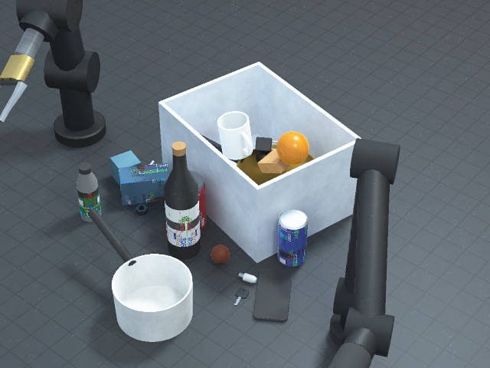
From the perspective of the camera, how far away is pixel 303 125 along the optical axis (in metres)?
2.48

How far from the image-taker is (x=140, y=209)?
2451mm

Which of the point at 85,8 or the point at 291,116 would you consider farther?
the point at 85,8

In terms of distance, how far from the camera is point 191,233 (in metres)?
2.27

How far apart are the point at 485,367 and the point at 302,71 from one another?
114.0 cm

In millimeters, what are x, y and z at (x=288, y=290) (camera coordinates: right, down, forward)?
(96, 235, 2234)

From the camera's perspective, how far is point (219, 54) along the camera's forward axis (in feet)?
9.78

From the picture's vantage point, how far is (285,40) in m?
3.04

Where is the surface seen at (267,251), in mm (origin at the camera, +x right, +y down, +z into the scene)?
(52, 155, 2313)

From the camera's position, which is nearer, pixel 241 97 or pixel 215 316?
pixel 215 316

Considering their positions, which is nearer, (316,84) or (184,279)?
(184,279)

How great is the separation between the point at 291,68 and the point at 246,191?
803 mm

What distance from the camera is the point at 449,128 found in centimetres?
270.4

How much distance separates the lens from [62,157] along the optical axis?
2.61 meters

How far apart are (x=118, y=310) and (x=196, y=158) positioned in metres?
0.43

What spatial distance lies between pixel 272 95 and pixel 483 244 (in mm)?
638

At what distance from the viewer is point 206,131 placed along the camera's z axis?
2559 mm
